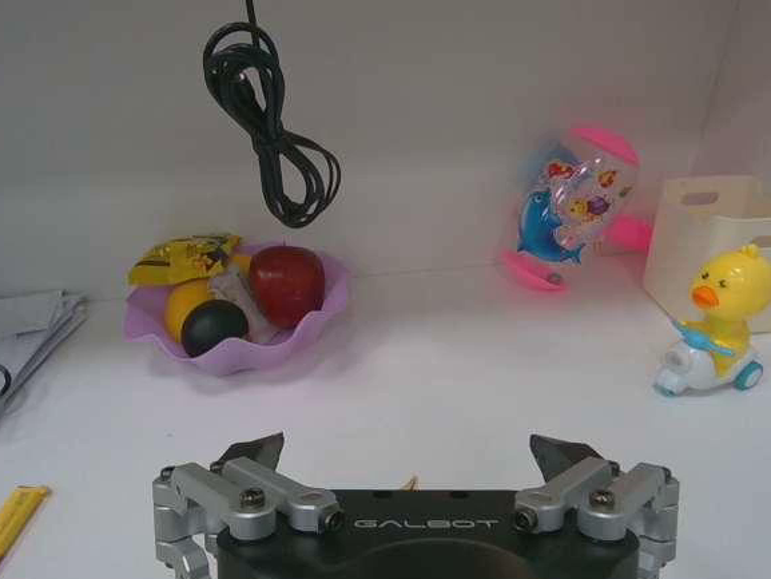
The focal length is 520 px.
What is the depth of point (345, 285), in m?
0.512
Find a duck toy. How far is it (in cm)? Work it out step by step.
Location: (714, 355)
Opposite edges: (706, 390), (727, 252)
Size in the image = √((727 - 706)² + (390 - 252)²) = 140 px
Real size ≈ 11.1 cm
Distance from the camera = focal length × real size / size in the image = 520 × 11.1 / 140 = 41.2 cm
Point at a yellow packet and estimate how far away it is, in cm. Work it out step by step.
Location: (177, 261)
Opposite edges: (133, 267), (230, 253)
Size in the image = √((230 - 133)² + (267 - 253)²) = 98 px
Real size ≈ 9.1 cm
Distance from the camera = focal length × real size / size in the image = 520 × 9.1 / 98 = 48.3 cm
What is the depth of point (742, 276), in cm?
38.3
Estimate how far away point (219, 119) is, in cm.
53.6
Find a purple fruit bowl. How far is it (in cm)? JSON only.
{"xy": [233, 355], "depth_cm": 44.7}
